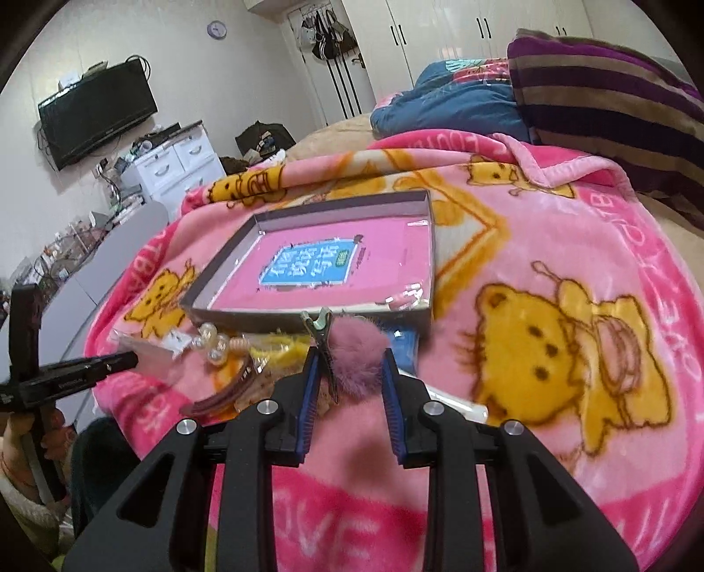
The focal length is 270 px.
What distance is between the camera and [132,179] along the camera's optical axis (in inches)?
39.61

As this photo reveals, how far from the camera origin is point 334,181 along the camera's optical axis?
21.61 inches

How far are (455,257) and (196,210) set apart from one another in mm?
560

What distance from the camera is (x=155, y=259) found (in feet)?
1.571

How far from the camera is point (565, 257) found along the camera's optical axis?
235 millimetres

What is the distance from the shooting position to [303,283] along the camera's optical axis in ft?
1.068

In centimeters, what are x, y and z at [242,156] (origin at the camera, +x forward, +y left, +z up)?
(201.5, 94.5, 117.1)

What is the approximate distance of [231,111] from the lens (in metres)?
1.807

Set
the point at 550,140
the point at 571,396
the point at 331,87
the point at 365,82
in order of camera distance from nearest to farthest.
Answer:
the point at 571,396 → the point at 550,140 → the point at 365,82 → the point at 331,87

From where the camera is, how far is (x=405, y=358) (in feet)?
0.631

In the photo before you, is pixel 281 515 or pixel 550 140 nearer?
pixel 281 515

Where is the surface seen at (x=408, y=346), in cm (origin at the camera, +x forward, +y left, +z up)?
(20.1, -4.4, -4.3)

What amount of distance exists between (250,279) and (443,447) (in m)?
0.354

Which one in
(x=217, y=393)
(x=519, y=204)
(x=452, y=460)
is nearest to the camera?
(x=452, y=460)

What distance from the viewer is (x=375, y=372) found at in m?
0.122

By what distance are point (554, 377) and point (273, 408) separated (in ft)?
0.655

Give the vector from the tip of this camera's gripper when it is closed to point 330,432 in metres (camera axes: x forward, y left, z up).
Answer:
(0.057, 0.017, -0.072)

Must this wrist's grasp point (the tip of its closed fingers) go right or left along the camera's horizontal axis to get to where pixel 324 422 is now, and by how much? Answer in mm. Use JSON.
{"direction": "left", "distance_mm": 21}

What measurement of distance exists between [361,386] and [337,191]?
46.6cm

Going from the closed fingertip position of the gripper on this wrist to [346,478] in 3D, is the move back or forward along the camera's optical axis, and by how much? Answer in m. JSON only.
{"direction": "forward", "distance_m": 0.026}

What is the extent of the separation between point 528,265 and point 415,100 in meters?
0.570

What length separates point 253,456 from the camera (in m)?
0.054

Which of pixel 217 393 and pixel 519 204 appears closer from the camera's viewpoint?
pixel 217 393

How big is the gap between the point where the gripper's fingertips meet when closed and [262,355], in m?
0.092

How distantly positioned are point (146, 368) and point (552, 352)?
38.5cm

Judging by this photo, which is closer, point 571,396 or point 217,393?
point 571,396

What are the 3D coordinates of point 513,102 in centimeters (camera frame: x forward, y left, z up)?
(40.0, -35.6, 41.0)
